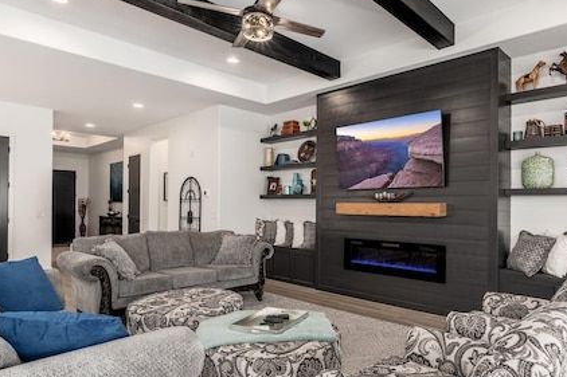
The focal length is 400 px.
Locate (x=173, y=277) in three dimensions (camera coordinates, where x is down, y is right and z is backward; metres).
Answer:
(0.95, -1.15, -4.38)

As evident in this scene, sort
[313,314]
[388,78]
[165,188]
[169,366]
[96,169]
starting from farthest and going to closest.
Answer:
[96,169], [165,188], [388,78], [313,314], [169,366]

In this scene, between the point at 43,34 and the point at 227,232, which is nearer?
the point at 43,34

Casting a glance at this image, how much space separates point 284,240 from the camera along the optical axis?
6.42 m

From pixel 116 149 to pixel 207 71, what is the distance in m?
6.54

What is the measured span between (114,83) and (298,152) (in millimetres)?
2795

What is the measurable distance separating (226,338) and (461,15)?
3781mm

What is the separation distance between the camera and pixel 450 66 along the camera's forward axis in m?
4.38

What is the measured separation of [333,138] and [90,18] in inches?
124

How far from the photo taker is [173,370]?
1.50 m

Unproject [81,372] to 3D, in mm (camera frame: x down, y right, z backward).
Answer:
(577, -626, -1295)

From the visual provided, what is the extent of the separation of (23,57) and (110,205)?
281 inches

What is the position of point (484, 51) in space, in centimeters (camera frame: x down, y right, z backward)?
(-144, 212, -410)

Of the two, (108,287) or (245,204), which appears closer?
(108,287)

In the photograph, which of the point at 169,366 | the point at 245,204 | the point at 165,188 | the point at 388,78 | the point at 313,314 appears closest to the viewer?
the point at 169,366

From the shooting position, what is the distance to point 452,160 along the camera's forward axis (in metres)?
4.34

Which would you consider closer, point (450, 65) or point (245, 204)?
point (450, 65)

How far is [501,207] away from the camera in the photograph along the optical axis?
403 cm

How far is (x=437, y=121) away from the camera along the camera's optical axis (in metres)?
4.38

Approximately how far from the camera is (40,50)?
174 inches

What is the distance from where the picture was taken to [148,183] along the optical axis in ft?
27.6

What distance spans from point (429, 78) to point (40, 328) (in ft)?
14.4

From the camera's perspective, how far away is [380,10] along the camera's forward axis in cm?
394
